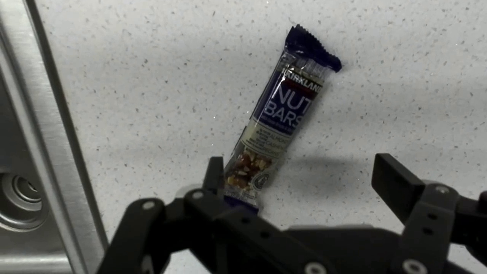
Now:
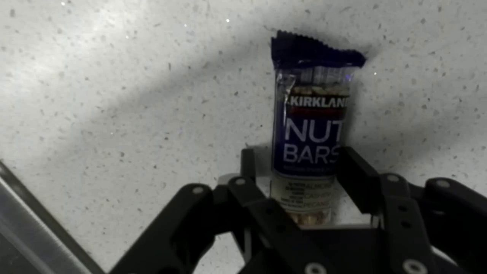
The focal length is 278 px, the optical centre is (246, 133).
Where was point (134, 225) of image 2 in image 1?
[126, 121]
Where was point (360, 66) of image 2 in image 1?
[336, 72]
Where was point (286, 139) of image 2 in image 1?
[271, 97]
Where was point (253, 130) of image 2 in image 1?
[250, 86]
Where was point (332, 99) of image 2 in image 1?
[311, 83]
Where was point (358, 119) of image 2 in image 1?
[320, 108]
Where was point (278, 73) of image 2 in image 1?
[285, 51]
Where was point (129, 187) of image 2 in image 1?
[139, 89]
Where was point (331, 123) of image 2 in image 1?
[304, 99]
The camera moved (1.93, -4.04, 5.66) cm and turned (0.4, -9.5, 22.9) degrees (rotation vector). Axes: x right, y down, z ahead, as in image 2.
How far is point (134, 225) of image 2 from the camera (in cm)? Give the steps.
Match in image 1: (126, 121)
Lens distortion: small
With the camera's turn undone = (126, 121) rotated by (-0.4, 9.5, -22.9) degrees = (181, 160)
Disparity in y = 160 − 225 = -65 px
Pixels from centre = 160 − 133 = 27 px
Depth = (focal length × move down − pixels from centre × move ahead) ÷ disparity = (278 × (-4.04) − 27 × 5.66) ÷ (-65) = (-1123.12 − 152.82) ÷ (-65) = -1275.94 ÷ (-65) = 19.6 cm
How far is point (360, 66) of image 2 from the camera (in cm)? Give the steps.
Match in image 1: (336, 72)
Lens distortion: small
With the camera's turn undone = (336, 72) rotated by (-0.4, 9.5, -22.9) degrees = (355, 29)
Disparity in y = 29 − 66 = -37 px
Pixels from centre = 29 − 133 = -104 px
Depth = (focal length × move down − pixels from centre × move ahead) ÷ disparity = (278 × (-4.04) − (-104) × 5.66) ÷ (-37) = (-1123.12 − (-588.64)) ÷ (-37) = -534.48 ÷ (-37) = 14.4 cm
